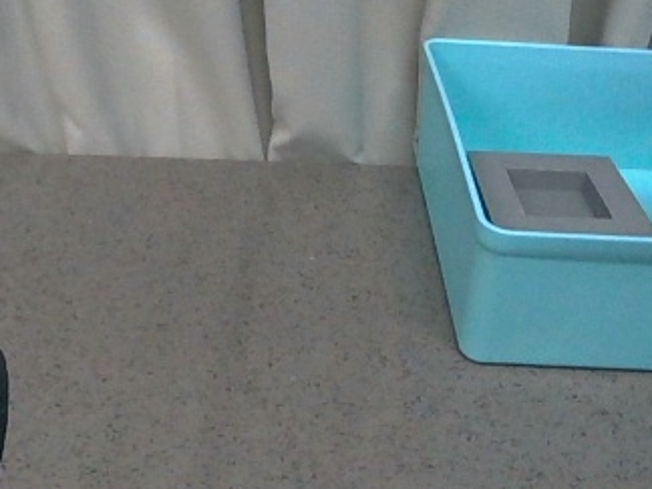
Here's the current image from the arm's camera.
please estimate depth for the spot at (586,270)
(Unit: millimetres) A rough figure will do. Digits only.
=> 428
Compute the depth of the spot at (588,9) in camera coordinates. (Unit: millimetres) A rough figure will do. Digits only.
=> 609
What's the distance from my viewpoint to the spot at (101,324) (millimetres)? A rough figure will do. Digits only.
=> 479
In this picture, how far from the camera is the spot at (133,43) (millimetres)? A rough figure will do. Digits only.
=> 587
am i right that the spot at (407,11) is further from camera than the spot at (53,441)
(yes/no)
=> yes
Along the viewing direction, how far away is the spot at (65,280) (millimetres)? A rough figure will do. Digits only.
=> 509
